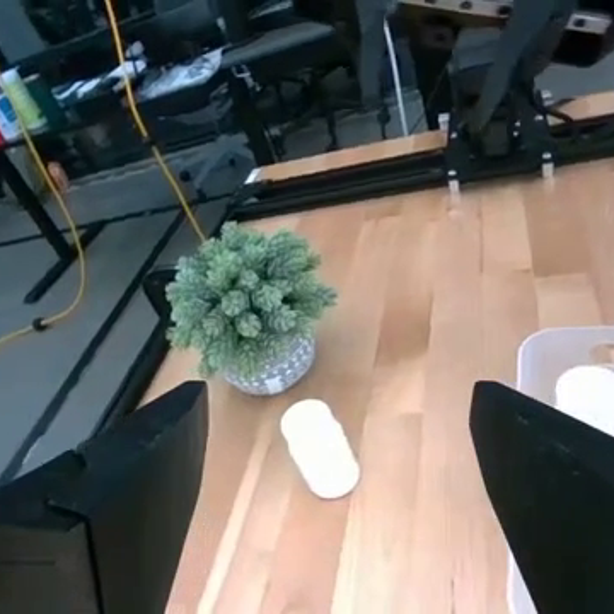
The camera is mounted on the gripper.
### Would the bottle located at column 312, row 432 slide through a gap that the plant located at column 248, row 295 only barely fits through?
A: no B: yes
B: yes

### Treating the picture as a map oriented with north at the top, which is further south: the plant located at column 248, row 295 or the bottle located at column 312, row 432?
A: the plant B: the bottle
B: the bottle

